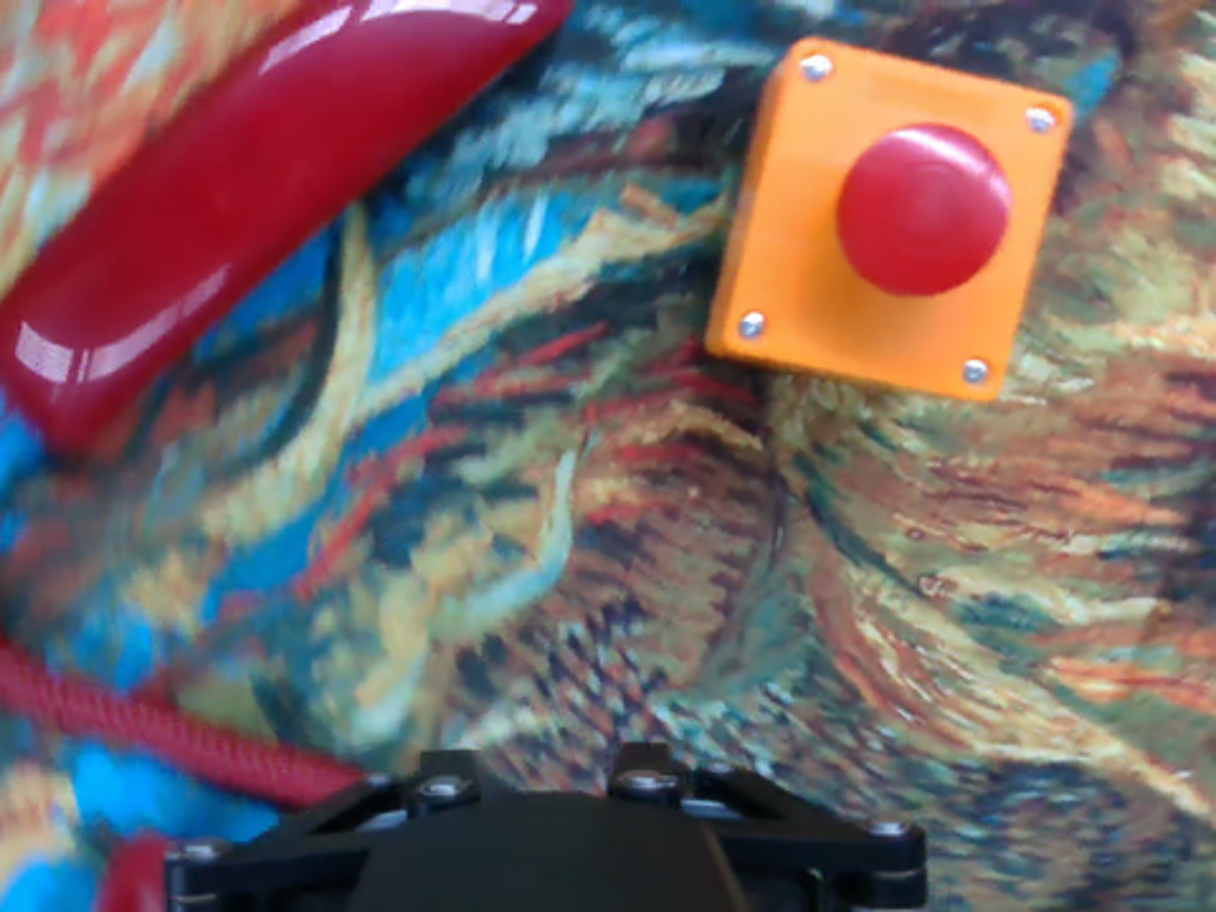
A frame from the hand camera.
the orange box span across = 7.5 cm
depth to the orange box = 29.0 cm
